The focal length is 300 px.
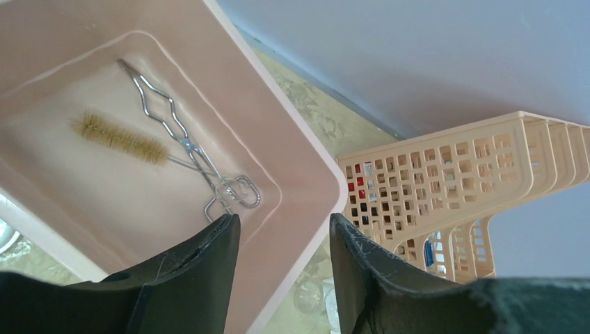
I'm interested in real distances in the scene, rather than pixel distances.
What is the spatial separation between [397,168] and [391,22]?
0.188 meters

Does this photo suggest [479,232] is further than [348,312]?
Yes

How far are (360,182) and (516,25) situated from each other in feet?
0.904

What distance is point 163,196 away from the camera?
13.50 inches

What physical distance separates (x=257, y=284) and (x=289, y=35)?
350mm

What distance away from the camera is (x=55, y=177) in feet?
0.942

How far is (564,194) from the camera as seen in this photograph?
26.01 inches

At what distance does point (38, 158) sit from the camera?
282 mm

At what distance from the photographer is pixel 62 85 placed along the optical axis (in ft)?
0.957

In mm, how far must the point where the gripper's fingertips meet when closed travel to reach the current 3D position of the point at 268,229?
217

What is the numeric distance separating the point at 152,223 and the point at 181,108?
139mm

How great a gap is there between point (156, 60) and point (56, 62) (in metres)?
0.100

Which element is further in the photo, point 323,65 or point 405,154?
point 323,65

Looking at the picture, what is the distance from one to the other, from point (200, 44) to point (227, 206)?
19.4 cm

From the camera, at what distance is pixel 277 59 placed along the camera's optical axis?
0.472m

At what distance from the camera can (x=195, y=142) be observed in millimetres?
371

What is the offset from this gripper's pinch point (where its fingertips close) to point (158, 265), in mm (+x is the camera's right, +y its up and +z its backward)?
(-30, -1, 68)

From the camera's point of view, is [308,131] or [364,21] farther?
[364,21]

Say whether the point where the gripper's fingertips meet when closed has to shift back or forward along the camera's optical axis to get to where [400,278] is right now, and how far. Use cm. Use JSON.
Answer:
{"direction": "back", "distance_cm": 7.8}

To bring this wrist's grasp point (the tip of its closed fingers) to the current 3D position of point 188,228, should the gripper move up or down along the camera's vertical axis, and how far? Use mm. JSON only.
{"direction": "down", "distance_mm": 45}

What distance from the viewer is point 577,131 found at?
0.436m

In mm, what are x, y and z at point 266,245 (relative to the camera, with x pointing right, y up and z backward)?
(-37, -83, -327)

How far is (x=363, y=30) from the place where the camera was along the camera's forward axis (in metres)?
0.397

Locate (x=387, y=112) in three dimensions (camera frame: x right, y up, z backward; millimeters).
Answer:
(172, 112, -580)

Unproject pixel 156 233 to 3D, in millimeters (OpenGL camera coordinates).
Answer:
(-161, -72, -335)

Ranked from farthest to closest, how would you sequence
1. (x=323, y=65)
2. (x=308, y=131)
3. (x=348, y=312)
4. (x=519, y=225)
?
(x=519, y=225) → (x=323, y=65) → (x=308, y=131) → (x=348, y=312)

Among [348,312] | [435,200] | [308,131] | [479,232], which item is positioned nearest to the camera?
[348,312]
